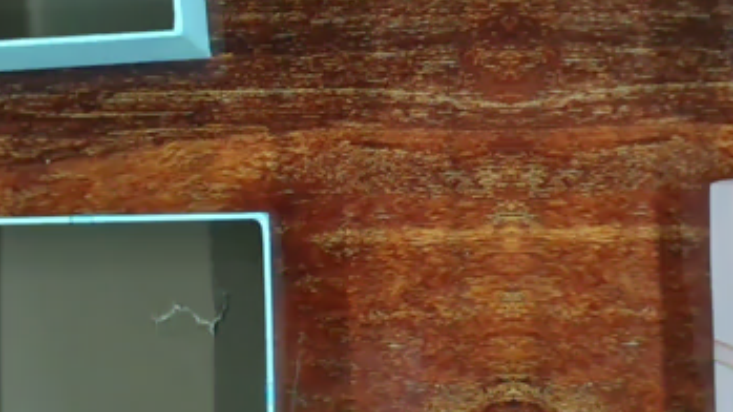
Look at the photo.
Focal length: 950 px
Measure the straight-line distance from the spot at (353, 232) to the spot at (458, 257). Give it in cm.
5.1 cm
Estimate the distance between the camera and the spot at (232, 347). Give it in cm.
44.4 cm
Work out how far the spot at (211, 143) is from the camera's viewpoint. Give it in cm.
44.5 cm
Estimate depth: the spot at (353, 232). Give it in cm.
44.7 cm
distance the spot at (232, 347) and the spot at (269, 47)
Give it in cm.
14.2 cm
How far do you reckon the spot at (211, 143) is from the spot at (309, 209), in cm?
5.5 cm
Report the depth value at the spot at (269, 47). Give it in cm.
44.5 cm
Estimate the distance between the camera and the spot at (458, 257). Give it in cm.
44.7 cm
